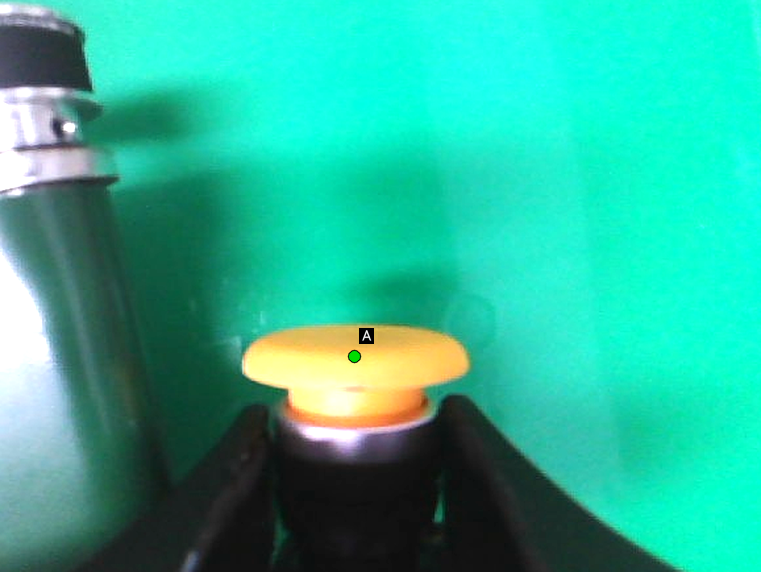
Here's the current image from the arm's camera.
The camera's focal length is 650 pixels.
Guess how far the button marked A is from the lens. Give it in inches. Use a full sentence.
The button marked A sits 4.0 in from the camera.
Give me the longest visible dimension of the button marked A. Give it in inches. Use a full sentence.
Measured end to end, the button marked A is approximately 1.4 in.
